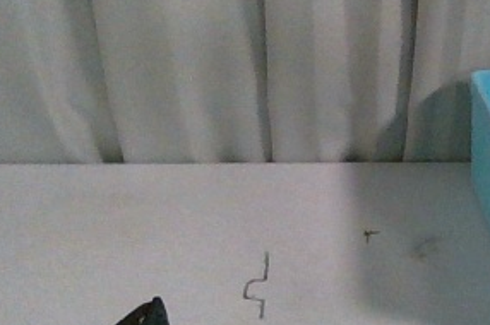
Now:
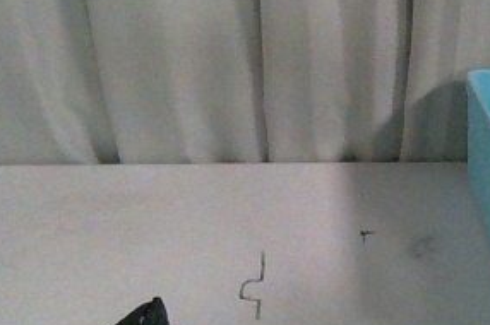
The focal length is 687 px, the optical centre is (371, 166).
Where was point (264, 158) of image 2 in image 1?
[268, 158]
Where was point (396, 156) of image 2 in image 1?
[400, 156]
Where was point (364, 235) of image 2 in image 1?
[367, 235]
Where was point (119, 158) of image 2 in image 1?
[122, 157]
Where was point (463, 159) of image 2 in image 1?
[467, 160]
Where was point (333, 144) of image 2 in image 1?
[336, 144]
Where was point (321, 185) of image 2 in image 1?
[324, 185]
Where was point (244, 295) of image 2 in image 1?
[247, 295]
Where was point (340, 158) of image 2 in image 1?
[343, 158]
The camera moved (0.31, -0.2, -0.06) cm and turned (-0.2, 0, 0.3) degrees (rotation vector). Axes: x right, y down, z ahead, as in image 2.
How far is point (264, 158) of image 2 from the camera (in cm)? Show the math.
In image 1: (268, 158)
Lens distortion: small
Without the rotation = (268, 158) rotated by (0.2, 0, -0.3) degrees = (268, 156)
Shift in x = 268 - 264 = 4 px, too small to triangulate
Estimated depth ≈ 63.0 cm
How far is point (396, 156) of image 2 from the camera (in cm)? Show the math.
In image 1: (400, 156)
Lens distortion: small
Without the rotation = (400, 156) rotated by (0.2, 0, -0.3) degrees = (400, 153)
Shift in x = 400 - 396 = 4 px, too small to triangulate
Estimated depth ≈ 63.3 cm
